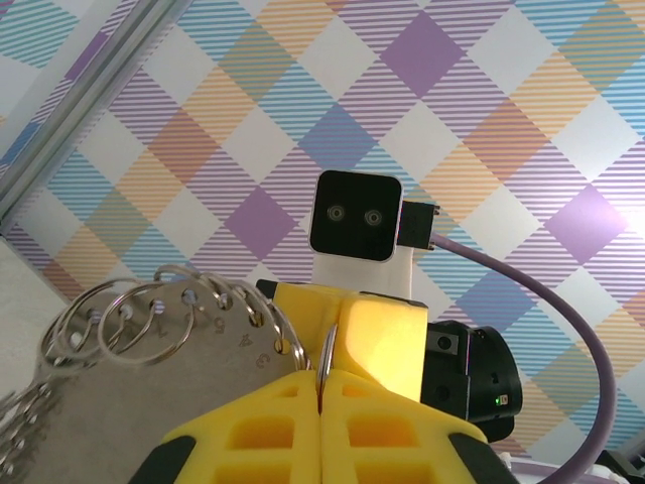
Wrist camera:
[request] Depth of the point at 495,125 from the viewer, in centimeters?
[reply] Roughly 57.8 cm from the viewpoint.
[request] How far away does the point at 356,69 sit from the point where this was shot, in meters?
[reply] Around 0.591 m.
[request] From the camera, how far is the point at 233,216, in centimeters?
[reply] The depth is 64.7 cm.
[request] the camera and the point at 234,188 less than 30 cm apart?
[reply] No.
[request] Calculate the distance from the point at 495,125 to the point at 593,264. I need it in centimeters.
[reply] 25.8 cm or so.
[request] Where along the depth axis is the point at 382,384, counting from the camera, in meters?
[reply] Looks like 0.102 m.
